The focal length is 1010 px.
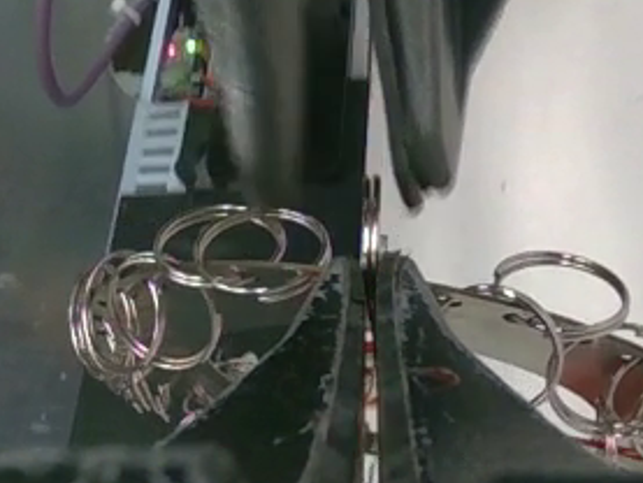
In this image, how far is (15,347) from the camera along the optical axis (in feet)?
1.61

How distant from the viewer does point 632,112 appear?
0.49 metres

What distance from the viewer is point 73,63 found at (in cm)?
57.1

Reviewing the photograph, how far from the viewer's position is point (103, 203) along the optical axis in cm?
52.1

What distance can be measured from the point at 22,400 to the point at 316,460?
0.42 metres

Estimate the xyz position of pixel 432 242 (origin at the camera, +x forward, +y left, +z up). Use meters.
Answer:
(0.474, -0.053, 0.000)

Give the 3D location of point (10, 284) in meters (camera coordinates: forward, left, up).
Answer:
(0.508, 0.153, -0.020)

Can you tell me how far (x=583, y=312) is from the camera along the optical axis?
0.44m

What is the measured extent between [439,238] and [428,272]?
0.061 ft

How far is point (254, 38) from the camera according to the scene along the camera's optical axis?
14.9 centimetres

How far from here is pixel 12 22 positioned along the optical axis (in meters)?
0.59

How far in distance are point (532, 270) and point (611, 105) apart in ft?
0.33

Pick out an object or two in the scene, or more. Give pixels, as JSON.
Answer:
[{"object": "keyring", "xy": [488, 303]}]

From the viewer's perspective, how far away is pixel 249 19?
5.82 inches
